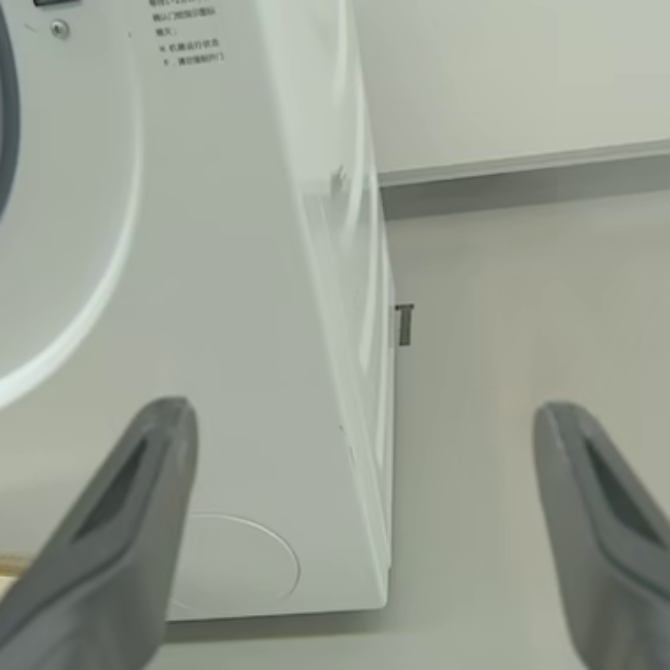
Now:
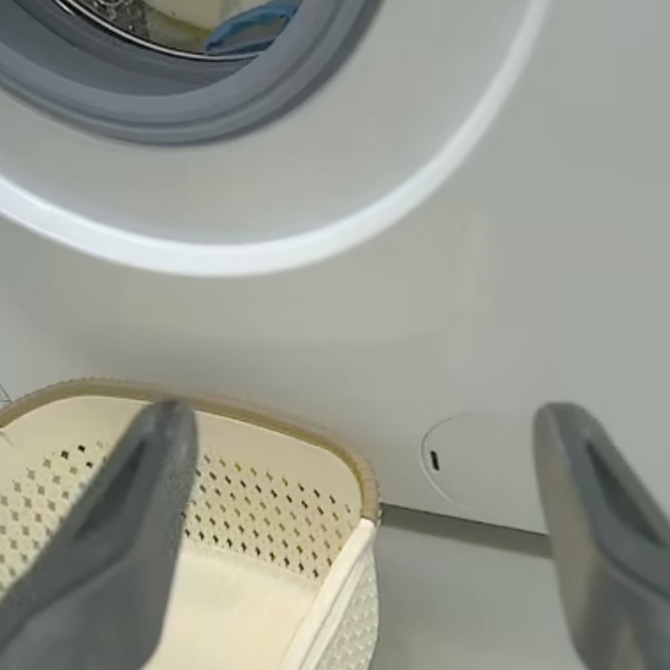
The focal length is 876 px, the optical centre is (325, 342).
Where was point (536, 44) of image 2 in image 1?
[141, 204]
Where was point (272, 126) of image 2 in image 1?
out of view
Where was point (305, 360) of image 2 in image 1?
[11, 503]
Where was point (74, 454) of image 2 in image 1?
out of view
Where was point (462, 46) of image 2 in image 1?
[86, 210]
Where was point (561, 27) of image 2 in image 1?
[157, 188]
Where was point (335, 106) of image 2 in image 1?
out of view
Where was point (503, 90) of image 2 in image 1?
[125, 242]
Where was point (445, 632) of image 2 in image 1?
out of view
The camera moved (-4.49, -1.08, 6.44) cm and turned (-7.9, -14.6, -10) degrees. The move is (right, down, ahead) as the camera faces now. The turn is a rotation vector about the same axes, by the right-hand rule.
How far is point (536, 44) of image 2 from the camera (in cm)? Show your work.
In image 1: (141, 204)
Lens distortion: small
Corrected for the turn = (141, 204) rotated by (7.9, 14.6, 10) degrees = (402, 69)
Shift in x = 402 - 536 = -134 px
Pixels from centre = 402 - 325 = 77 px
Depth = (focal length * move right - pixels from centre * move ahead) / shift = (876 * (-4.49) - 77 * 6.44) / (-134) = (-3933.24 - 495.88) / (-134) = -4429.12 / (-134) = 33.1 cm
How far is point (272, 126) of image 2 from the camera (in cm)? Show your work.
In image 1: out of view, so can't triangulate
Depth by eye: about 41.5 cm
